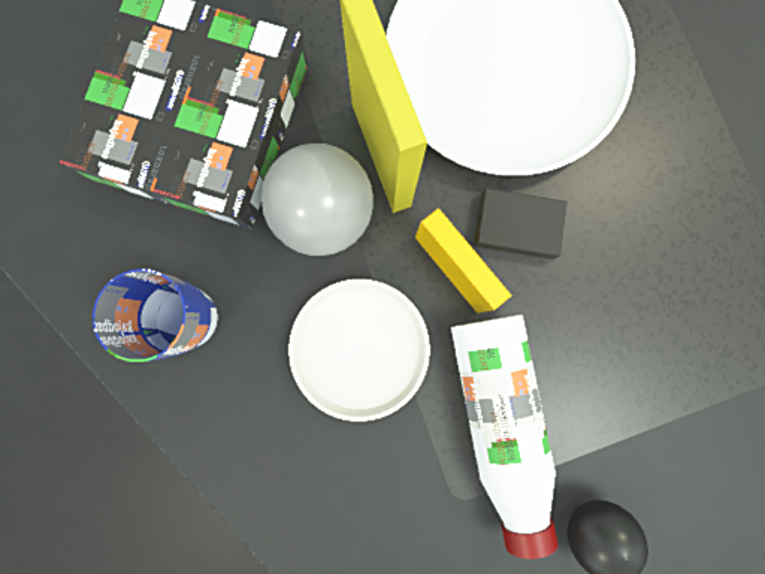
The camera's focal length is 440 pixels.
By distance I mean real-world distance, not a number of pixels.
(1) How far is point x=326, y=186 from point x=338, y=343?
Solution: 10.6 centimetres.
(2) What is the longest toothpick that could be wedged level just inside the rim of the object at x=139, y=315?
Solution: 4.7 centimetres.
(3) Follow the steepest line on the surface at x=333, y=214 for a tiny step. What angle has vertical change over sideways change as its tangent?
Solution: 38°.
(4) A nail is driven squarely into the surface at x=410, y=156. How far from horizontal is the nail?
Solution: 0°.
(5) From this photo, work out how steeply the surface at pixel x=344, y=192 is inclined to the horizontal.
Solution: 34°.
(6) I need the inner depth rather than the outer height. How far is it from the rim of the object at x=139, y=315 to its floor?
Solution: 5.7 centimetres.
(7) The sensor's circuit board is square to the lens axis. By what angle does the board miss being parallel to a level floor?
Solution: 6°.
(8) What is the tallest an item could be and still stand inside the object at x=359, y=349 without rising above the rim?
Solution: 1.1 centimetres.
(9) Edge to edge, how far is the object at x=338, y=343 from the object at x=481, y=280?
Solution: 3.1 centimetres.
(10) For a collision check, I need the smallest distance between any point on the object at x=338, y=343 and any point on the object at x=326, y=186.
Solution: 2.0 centimetres.
